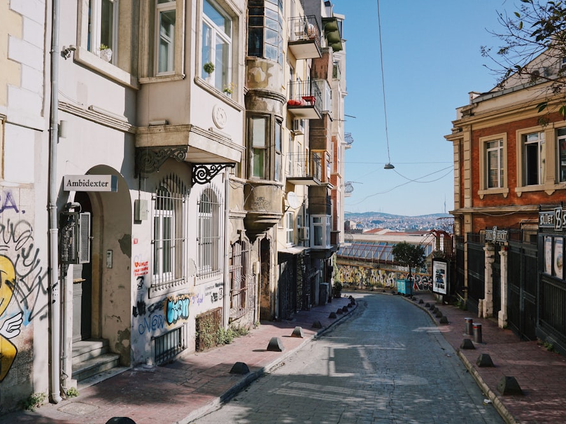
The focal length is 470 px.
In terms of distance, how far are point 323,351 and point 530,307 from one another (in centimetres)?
593

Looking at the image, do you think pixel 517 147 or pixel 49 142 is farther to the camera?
pixel 517 147

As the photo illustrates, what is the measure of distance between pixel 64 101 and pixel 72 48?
81 cm

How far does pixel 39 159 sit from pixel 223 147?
13.9ft

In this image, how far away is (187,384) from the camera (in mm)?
8361

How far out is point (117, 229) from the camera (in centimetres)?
867

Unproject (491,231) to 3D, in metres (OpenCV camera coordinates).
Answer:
(8.30, 0.79, 18.59)

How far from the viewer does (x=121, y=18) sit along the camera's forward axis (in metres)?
8.83

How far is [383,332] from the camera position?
16.7 m

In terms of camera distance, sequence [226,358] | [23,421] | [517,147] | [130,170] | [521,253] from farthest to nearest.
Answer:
1. [517,147]
2. [521,253]
3. [226,358]
4. [130,170]
5. [23,421]

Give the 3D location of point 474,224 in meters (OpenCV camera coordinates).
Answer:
(9.21, 0.58, 22.50)

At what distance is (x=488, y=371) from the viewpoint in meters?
9.60

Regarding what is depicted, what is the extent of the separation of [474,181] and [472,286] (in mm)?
5103

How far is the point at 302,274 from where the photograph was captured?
908 inches

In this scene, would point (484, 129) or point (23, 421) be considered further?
point (484, 129)

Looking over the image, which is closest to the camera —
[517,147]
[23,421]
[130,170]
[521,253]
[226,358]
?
[23,421]

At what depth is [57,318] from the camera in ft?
22.6

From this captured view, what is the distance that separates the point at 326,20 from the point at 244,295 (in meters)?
21.8

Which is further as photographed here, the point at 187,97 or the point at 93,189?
the point at 187,97

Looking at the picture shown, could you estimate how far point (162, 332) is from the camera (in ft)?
31.4

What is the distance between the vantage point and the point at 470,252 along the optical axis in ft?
71.5

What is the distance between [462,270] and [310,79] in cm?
1263

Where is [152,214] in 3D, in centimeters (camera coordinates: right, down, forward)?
(-258, 5, 933)
